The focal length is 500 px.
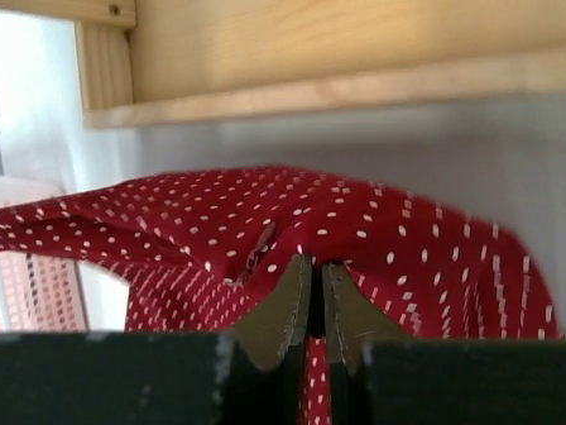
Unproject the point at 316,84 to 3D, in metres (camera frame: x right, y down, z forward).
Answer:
(0.019, -0.076, 0.295)

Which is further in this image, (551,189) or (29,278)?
(29,278)

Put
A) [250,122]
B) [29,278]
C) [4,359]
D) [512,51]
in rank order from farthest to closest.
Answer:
[29,278]
[250,122]
[512,51]
[4,359]

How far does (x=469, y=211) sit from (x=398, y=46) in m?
0.111

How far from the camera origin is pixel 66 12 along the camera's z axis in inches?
16.49

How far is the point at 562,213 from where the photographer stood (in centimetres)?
26.1

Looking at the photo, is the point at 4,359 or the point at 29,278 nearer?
the point at 4,359

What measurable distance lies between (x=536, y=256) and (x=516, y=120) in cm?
7.8

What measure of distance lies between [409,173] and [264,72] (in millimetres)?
137

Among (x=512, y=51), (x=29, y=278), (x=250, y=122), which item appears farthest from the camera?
(x=29, y=278)

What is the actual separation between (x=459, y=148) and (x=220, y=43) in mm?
219

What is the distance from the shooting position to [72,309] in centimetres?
61.6

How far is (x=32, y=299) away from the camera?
1.873 feet

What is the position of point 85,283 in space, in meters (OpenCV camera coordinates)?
(-0.241, 0.087, 0.622)

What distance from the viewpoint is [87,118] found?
0.462m

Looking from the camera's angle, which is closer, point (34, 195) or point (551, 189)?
point (551, 189)

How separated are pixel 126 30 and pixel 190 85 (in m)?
0.099

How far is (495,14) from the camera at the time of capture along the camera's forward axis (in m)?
0.263

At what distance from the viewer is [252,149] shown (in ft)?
1.351

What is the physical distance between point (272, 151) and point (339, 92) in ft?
0.394

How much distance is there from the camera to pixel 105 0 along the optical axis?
440mm

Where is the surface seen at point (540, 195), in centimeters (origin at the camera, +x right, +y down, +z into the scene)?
(14.3, -0.9, 26.8)

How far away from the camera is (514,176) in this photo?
0.276 m
